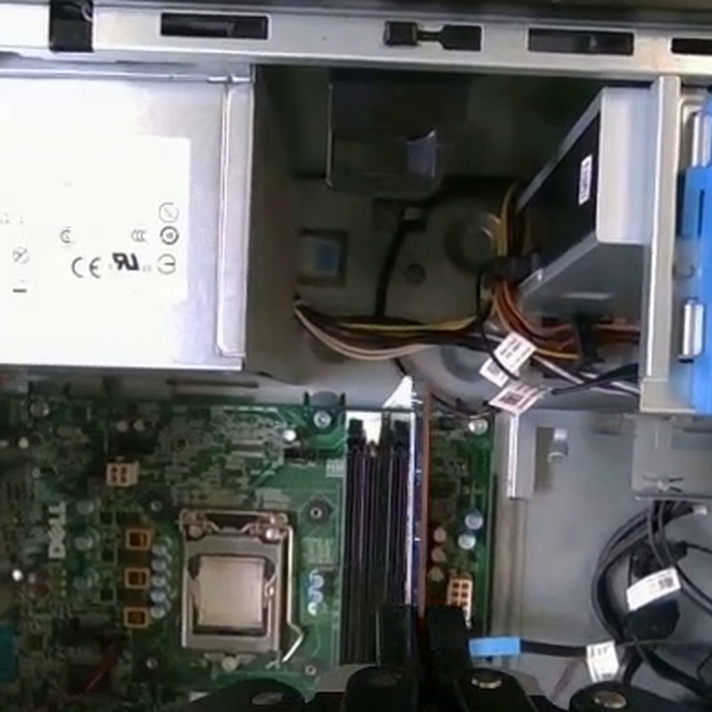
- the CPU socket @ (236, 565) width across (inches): 2
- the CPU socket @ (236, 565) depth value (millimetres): 336
